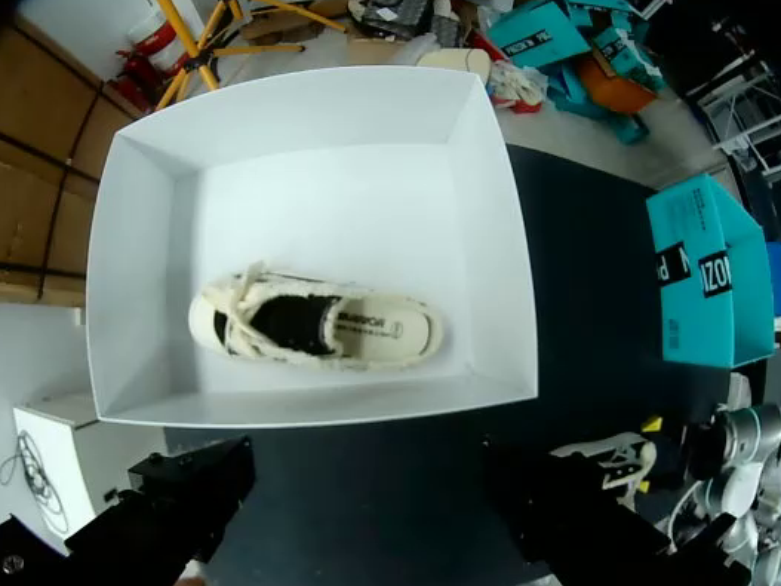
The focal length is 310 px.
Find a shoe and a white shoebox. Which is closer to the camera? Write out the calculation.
Shoe: at (261, 313), depth: about 28.5 cm
White shoebox: at (344, 175), depth: about 34.0 cm
Comparison: 28.5 < 34.0
Closer to the camera: shoe
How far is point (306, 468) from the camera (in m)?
0.34
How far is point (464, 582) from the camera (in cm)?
34.8
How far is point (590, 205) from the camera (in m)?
0.35
